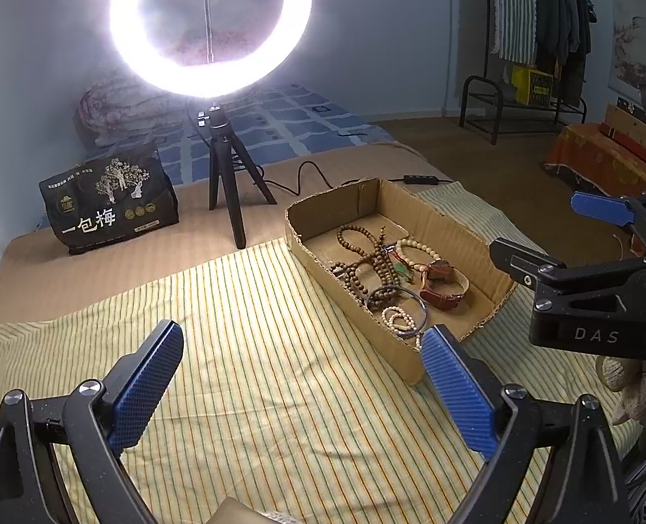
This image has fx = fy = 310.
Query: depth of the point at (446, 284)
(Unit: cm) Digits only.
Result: 35.7
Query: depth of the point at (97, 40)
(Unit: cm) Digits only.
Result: 73.8
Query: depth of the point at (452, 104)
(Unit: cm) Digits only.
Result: 192.1
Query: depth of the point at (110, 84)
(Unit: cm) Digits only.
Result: 76.1
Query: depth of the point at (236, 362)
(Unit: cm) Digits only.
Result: 29.6
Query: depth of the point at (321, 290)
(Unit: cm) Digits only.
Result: 36.6
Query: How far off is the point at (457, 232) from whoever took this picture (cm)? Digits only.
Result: 36.0
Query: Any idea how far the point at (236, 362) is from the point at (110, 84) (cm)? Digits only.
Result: 108.8
